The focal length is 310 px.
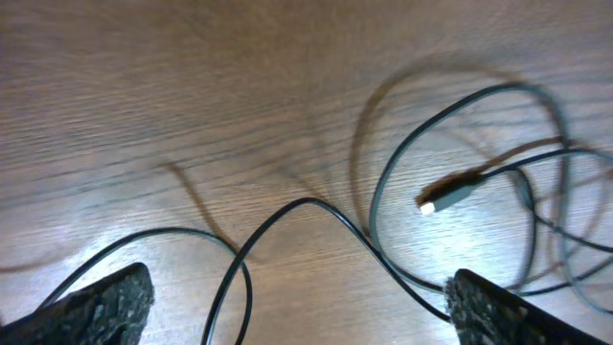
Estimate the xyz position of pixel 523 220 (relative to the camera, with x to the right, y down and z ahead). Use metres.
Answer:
(0.144, 0.032, 0.205)

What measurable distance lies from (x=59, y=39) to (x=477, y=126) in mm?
206

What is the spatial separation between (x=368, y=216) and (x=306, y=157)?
55 mm

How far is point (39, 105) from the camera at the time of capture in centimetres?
14.2

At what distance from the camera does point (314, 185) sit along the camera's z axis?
0.176 meters

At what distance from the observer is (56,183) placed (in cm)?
15.9

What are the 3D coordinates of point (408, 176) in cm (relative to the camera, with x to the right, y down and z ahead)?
(5.9, 0.2, 18.0)

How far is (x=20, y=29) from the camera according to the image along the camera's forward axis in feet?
0.422

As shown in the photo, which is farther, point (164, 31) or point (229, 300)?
point (229, 300)

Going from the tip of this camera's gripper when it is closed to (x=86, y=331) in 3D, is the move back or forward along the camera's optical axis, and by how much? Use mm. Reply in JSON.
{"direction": "back", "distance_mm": 29}

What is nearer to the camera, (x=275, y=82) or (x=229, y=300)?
(x=275, y=82)

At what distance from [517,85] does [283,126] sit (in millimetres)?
125

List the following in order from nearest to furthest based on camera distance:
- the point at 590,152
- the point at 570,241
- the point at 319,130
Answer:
1. the point at 319,130
2. the point at 590,152
3. the point at 570,241

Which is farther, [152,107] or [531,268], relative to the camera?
[531,268]

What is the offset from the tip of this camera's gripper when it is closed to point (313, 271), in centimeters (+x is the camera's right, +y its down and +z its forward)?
(0.5, 3.1, 10.8)

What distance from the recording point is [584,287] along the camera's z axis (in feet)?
0.794

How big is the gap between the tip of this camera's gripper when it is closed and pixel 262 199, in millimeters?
86

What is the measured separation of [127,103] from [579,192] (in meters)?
0.271

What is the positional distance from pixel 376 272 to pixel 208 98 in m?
0.153

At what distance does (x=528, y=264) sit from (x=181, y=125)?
25.1 cm

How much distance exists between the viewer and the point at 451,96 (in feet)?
0.531

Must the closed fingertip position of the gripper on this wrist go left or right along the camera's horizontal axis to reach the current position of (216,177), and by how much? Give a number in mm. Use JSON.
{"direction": "left", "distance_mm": 48}

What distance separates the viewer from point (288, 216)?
183 millimetres

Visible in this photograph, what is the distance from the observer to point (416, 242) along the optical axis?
0.203 meters

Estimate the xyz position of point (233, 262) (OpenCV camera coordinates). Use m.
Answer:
(-0.046, 0.055, 0.192)

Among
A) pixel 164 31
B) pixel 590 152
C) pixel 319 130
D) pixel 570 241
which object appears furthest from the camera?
pixel 570 241

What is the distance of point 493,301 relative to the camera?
7.6 cm
